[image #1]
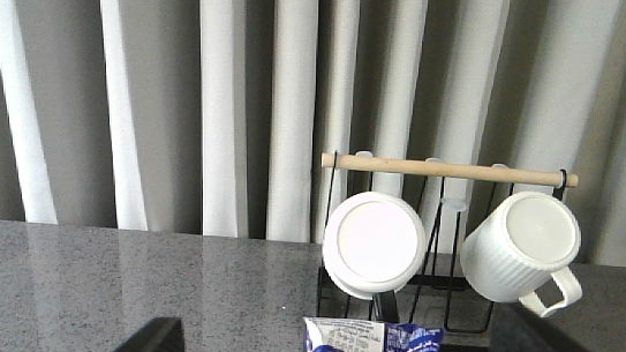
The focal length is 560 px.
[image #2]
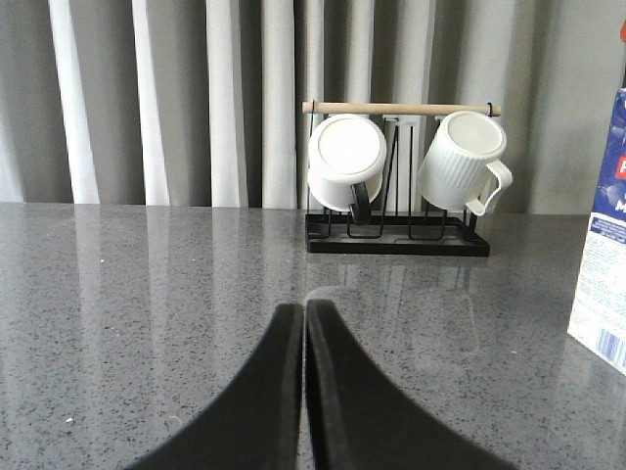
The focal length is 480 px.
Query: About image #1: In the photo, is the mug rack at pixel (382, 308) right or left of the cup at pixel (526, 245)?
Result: left
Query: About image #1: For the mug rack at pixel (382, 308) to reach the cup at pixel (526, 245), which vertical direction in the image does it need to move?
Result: up
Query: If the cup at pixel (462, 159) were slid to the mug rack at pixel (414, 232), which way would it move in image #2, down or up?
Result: down
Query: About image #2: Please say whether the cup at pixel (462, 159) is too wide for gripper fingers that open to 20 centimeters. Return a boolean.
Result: false
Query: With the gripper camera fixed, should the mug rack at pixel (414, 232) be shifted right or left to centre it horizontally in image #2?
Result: left
